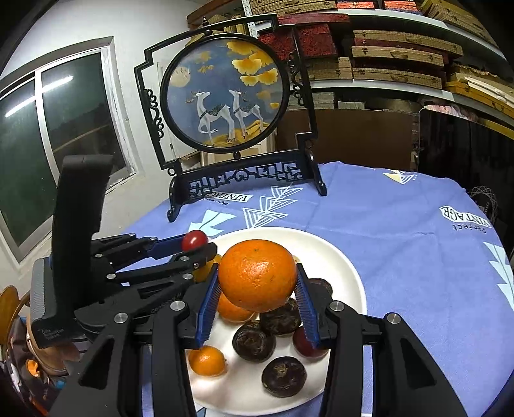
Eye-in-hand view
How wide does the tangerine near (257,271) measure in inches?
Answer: 1.7 inches.
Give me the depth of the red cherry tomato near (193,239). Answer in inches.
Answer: 7.2 inches.
